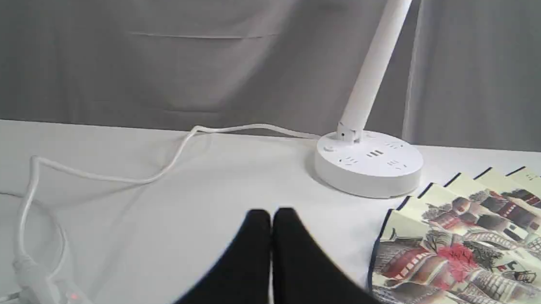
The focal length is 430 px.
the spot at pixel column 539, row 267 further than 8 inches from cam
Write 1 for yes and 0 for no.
1
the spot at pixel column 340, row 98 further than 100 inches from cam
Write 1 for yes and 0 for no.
0
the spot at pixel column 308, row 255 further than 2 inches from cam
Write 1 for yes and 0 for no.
1
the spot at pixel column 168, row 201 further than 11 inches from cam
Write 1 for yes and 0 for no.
1
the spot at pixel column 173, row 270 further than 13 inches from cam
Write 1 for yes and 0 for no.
1
